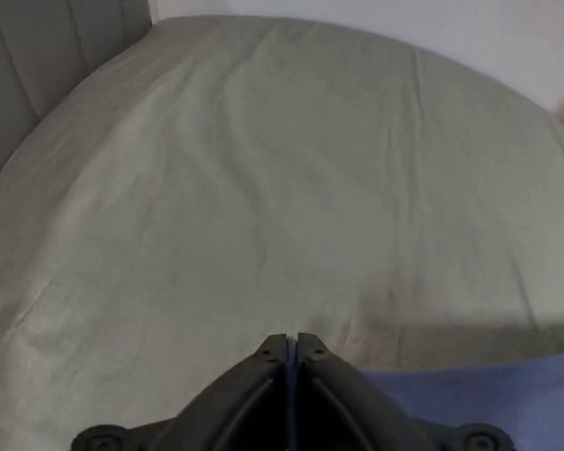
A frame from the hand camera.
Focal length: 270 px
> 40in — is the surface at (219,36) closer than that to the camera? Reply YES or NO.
YES
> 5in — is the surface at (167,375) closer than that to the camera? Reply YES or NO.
NO
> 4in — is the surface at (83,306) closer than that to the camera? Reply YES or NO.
NO
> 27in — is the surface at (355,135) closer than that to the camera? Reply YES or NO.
YES
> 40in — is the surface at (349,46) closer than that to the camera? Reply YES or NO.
YES
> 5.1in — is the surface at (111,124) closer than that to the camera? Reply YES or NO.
NO
